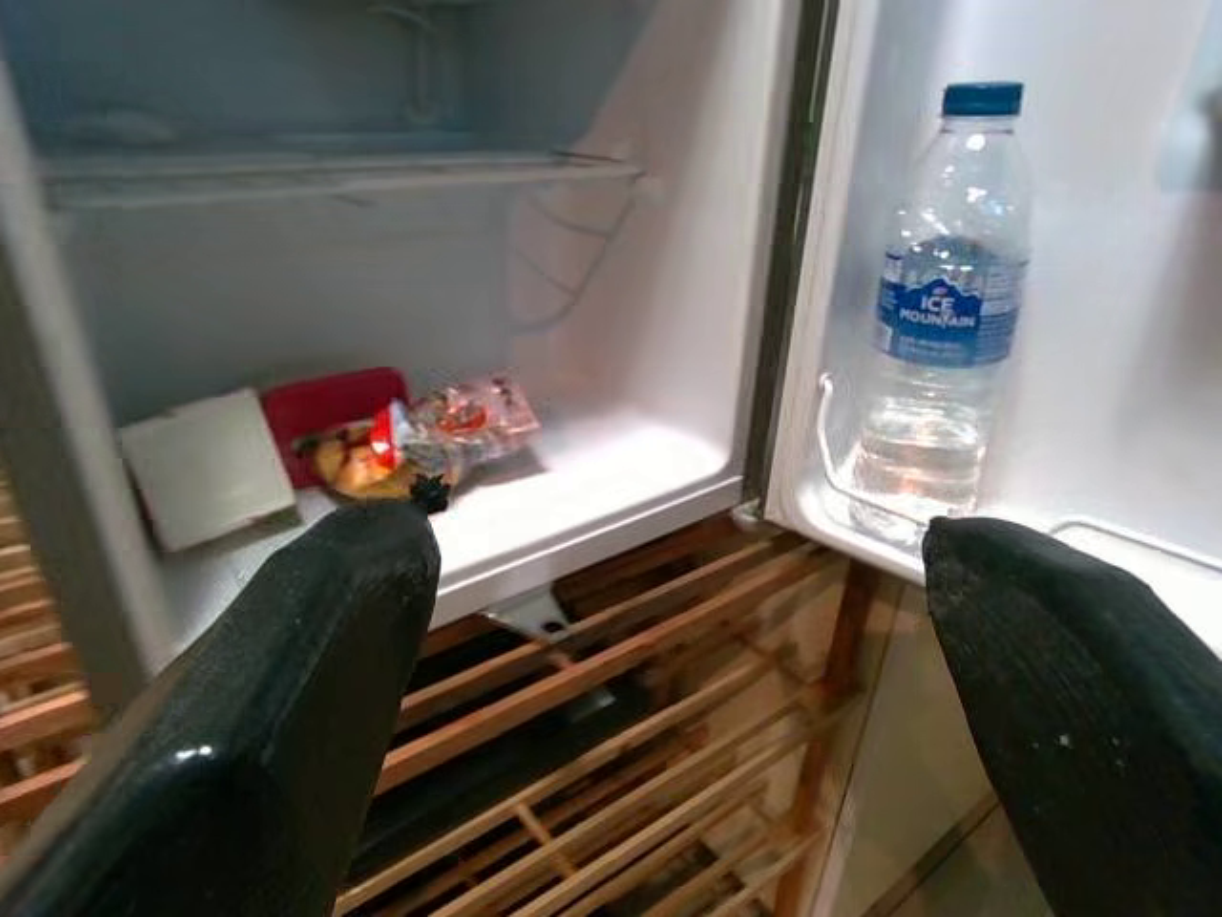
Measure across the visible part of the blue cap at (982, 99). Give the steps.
Actual size ≈ 3.1 cm
Opposite edges: (944, 99), (1020, 99)
Size in the image = 1020 − 944 = 76 px
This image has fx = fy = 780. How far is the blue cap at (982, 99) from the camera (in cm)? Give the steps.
Depth = focal length × actual size / size in the image = 780 × 3.1 / 76 = 31.8 cm
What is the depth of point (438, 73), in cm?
63.2
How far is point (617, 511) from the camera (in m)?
0.52
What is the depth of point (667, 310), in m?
0.55
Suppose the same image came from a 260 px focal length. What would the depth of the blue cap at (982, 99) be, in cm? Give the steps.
Depth = focal length × actual size / size in the image = 260 × 3.1 / 76 = 10.6 cm
